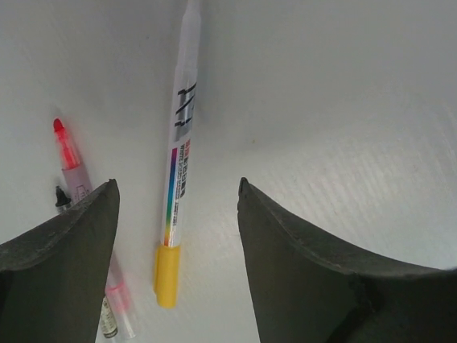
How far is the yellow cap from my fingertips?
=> The yellow cap is located 6.5 centimetres from the end effector's fingertips.
